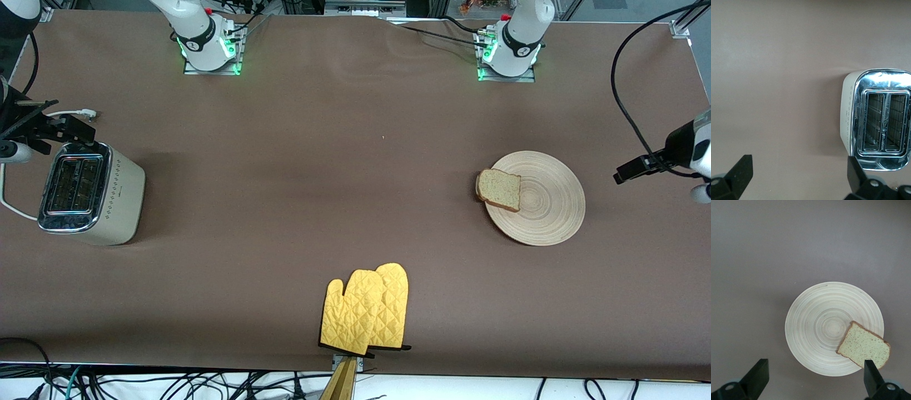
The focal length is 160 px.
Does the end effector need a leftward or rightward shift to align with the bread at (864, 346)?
My answer: right.

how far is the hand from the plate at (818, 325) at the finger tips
I estimate 352 millimetres.

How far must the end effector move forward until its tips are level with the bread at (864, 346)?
About 312 millimetres.

